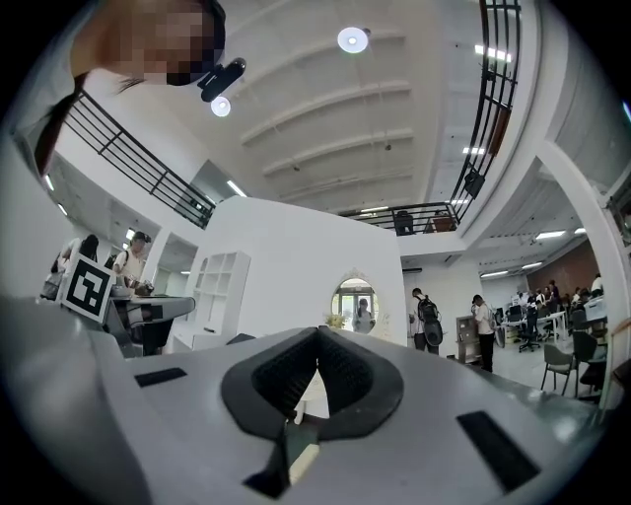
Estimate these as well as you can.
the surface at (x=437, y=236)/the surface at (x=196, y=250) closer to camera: the surface at (x=437, y=236)
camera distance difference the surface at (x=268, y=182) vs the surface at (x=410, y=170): 1.18 meters
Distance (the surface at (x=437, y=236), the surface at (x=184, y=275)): 7.03 meters
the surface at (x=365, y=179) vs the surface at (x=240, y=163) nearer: the surface at (x=240, y=163)
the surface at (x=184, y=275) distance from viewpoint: 3.98 meters
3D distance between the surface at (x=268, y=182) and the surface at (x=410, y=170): 5.35 meters
